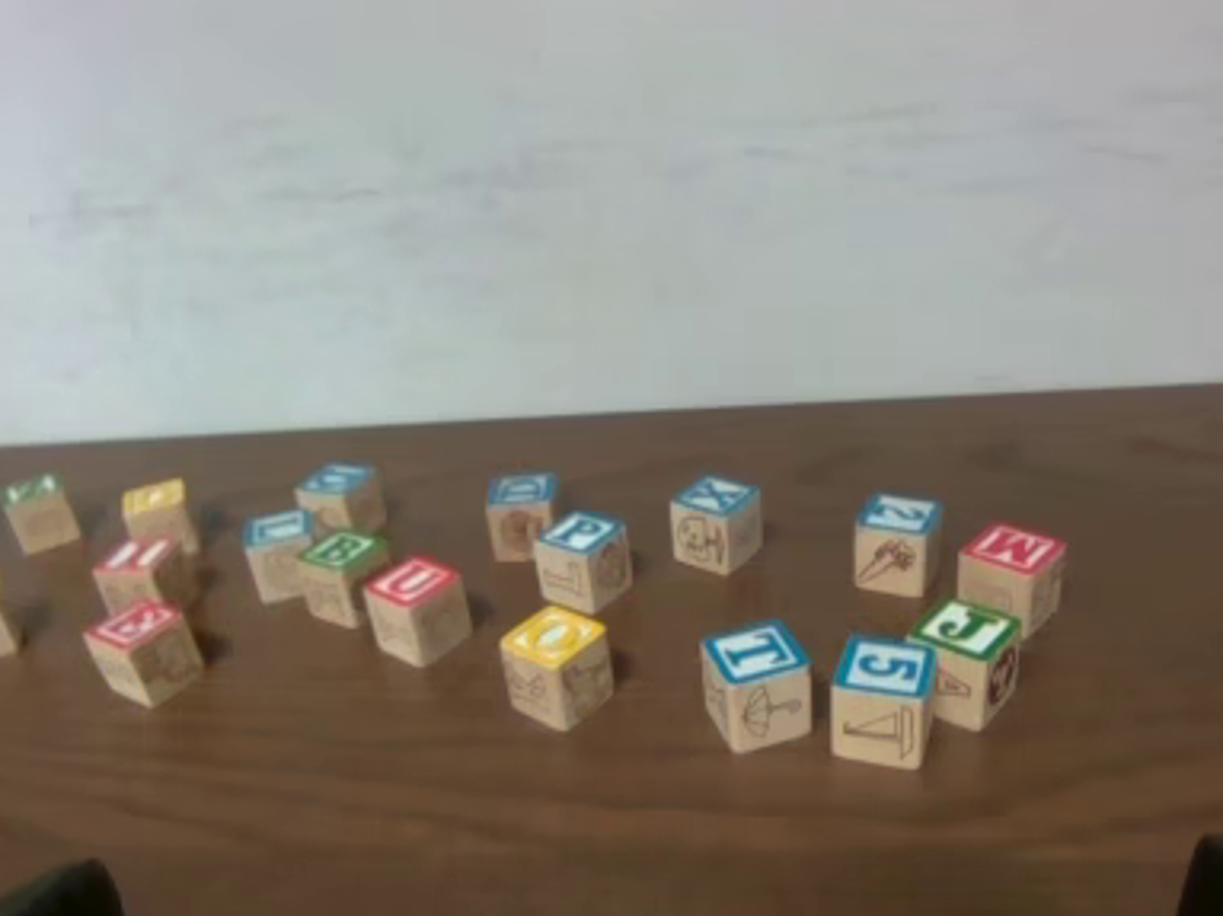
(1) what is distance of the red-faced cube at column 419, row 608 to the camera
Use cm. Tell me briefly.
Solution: 41.2 centimetres, roughly.
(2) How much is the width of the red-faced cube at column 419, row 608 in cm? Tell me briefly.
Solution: I'd put it at 3.8 centimetres.
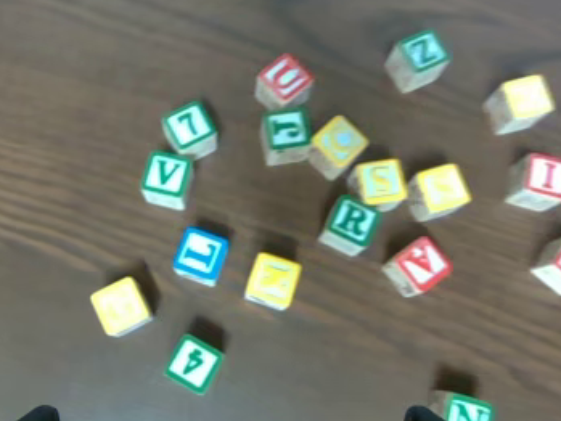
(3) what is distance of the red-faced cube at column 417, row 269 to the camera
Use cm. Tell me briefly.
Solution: 35.3 centimetres, roughly.
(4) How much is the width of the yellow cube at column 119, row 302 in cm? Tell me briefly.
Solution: I'd put it at 3.2 centimetres.
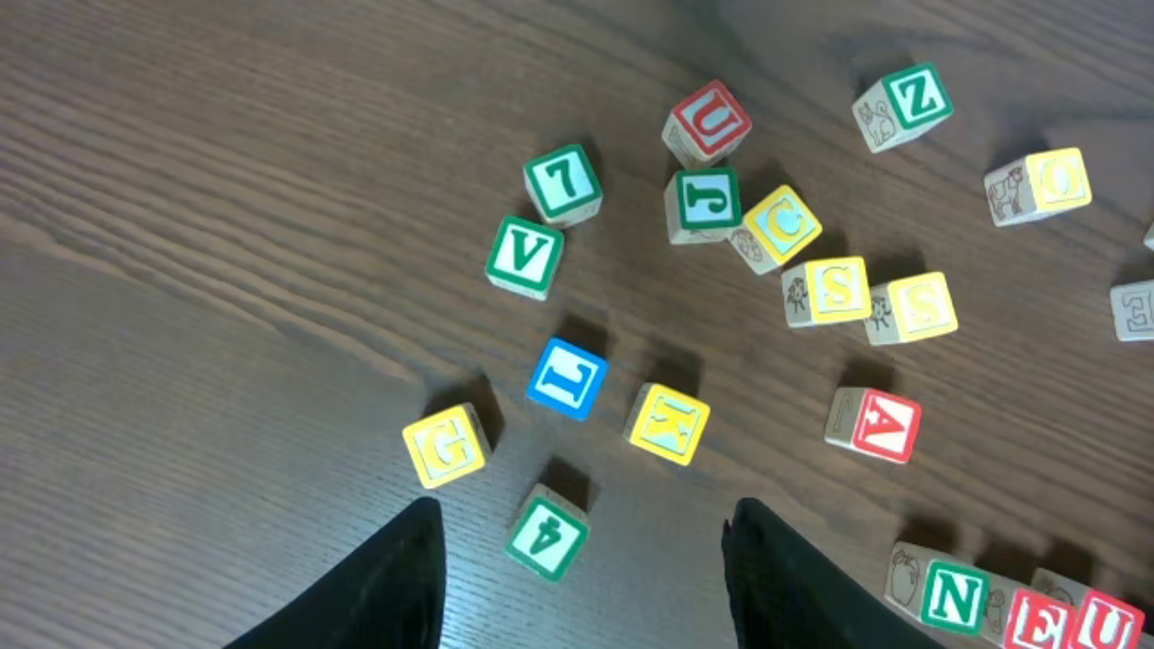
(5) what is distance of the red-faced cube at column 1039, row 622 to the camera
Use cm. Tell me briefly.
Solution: 27.1 centimetres, roughly.
